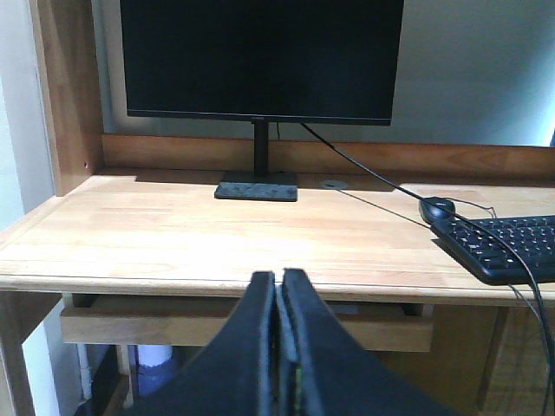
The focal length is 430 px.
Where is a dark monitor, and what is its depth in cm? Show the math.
Position in the image: (260, 55)
Opposite edges: (126, 100), (393, 100)
Span in pixels = 393 - 126 = 267 px
Actual span ~ 53.0 cm
Depth = focal length * actual span / span in pixels = 430 * 53.0 / 267 = 85.4 cm
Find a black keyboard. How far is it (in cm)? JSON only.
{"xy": [503, 250], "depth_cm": 62.3}
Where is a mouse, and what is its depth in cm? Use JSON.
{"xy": [435, 209], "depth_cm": 77.8}
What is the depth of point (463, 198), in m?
0.914
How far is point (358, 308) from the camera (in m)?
0.623
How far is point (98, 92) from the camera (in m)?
1.002
